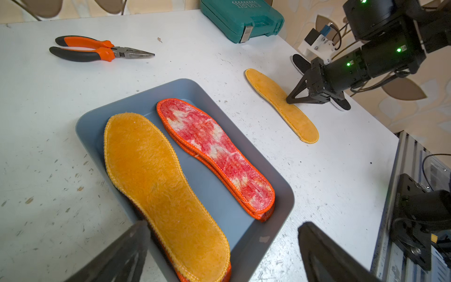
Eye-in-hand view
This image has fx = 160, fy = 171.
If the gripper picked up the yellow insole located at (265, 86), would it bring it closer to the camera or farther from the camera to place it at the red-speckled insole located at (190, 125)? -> closer
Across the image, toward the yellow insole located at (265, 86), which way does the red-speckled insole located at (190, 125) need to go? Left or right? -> right
